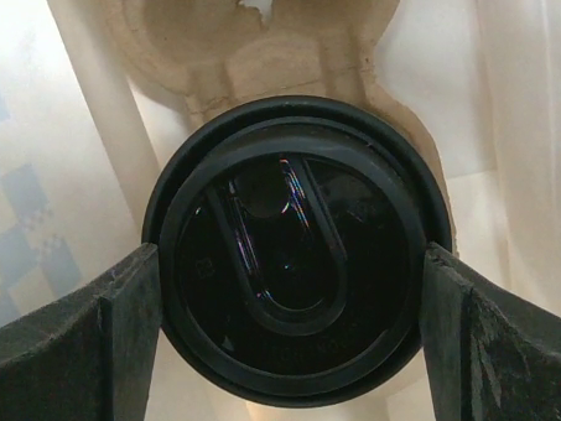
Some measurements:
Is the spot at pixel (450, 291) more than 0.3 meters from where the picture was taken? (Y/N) N
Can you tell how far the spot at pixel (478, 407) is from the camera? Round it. 0.10 meters, roughly.
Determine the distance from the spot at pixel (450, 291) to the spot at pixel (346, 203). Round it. About 0.04 meters apart.
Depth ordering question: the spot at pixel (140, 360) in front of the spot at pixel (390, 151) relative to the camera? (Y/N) Y
